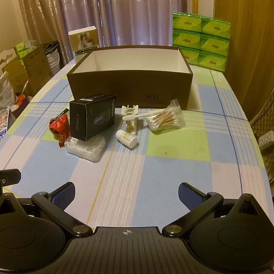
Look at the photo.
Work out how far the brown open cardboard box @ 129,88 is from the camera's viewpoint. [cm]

41.3 centimeters.

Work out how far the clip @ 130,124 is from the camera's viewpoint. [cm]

37.2 centimeters.

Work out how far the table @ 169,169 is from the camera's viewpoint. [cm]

32.0 centimeters.

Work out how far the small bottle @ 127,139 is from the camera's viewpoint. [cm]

34.5 centimeters.

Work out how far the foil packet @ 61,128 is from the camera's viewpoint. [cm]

34.3 centimeters.

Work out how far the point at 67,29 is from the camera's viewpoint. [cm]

131.0 centimeters.

